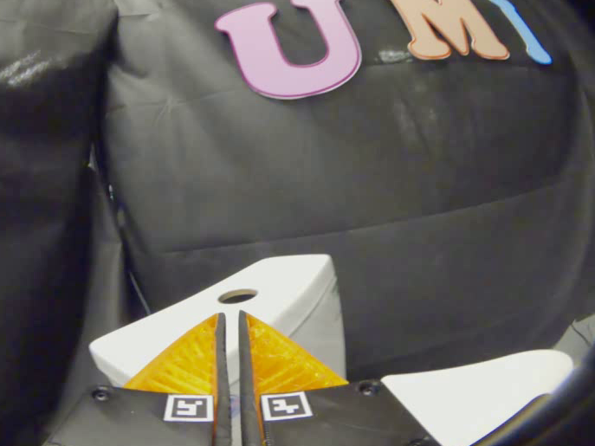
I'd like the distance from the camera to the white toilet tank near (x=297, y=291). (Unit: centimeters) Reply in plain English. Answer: It's about 27.3 cm away.
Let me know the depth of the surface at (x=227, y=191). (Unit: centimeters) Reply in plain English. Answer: Its depth is about 54.4 cm.
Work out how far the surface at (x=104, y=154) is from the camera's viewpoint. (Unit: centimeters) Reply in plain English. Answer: 52.5 cm from the camera.
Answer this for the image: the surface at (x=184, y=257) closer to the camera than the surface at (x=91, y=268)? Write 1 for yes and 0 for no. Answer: 0
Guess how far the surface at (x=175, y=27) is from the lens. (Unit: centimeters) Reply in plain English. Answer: Somewhere near 46.8 cm.
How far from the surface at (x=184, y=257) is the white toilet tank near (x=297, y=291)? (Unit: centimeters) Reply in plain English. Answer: Around 38.9 cm.
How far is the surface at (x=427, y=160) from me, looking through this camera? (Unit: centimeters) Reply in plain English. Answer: About 51.2 cm from the camera.
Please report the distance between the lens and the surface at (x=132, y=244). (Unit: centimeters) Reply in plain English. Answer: Its depth is about 56.9 cm.
